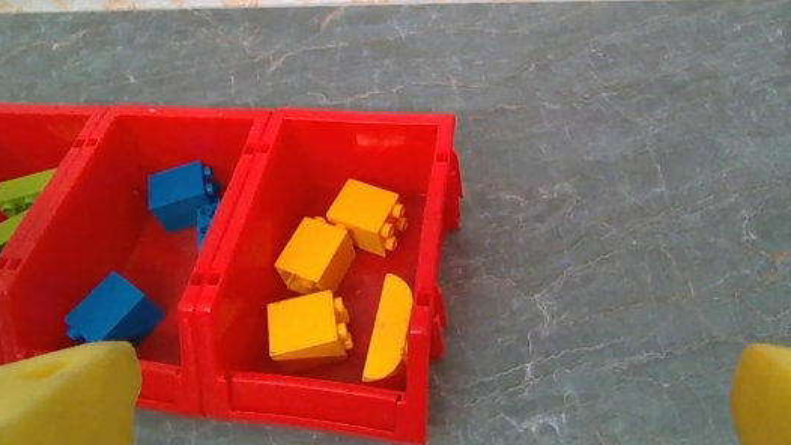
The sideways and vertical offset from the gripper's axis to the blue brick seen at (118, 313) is 19.3 cm to the left and 17.0 cm down.
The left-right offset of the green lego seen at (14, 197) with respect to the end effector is 30.4 cm to the left.
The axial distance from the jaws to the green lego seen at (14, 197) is 29.3 cm.
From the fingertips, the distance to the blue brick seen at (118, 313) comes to 32.9 cm.
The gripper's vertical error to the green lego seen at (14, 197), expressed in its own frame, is 14.0 cm down.
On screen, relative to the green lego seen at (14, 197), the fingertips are lower.
